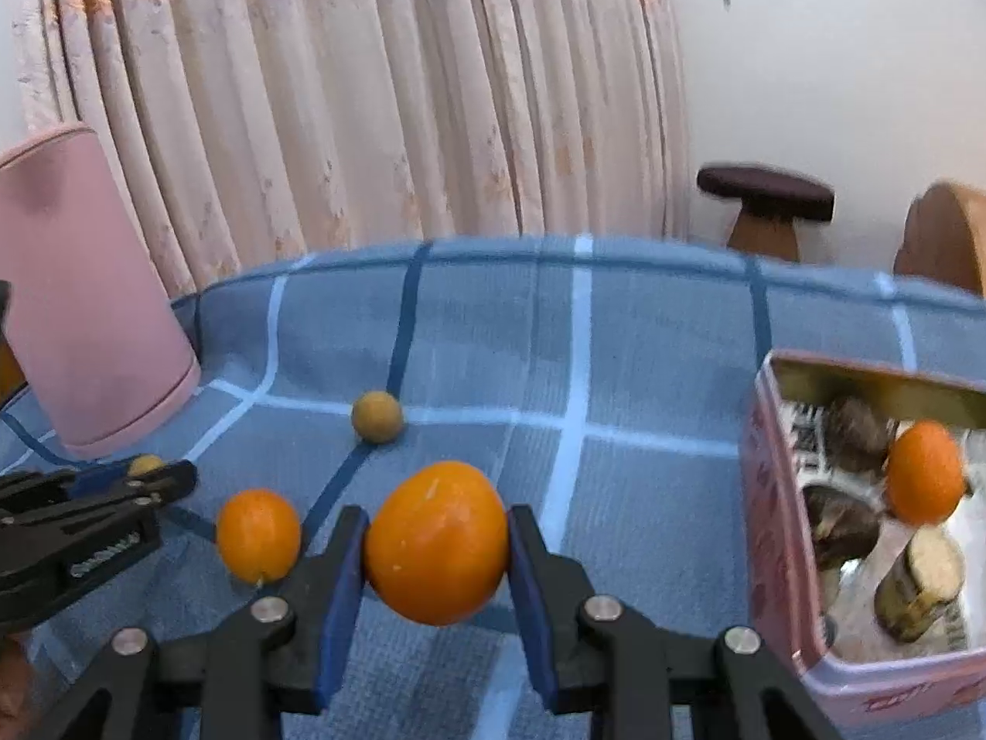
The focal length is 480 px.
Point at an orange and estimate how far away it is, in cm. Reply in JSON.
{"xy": [437, 540], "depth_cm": 10.1}
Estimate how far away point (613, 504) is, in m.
0.182
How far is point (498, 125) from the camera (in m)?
1.125
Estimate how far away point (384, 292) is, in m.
0.293
